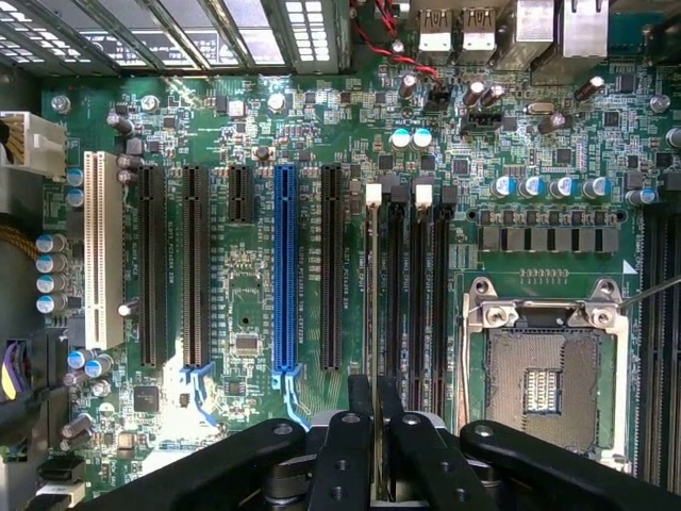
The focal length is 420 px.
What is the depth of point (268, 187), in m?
0.191
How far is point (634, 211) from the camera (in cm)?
18.6
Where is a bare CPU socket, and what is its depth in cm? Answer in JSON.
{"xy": [542, 372], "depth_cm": 18.7}
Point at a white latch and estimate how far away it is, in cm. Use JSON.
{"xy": [374, 193], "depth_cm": 17.2}
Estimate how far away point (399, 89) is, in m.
0.187
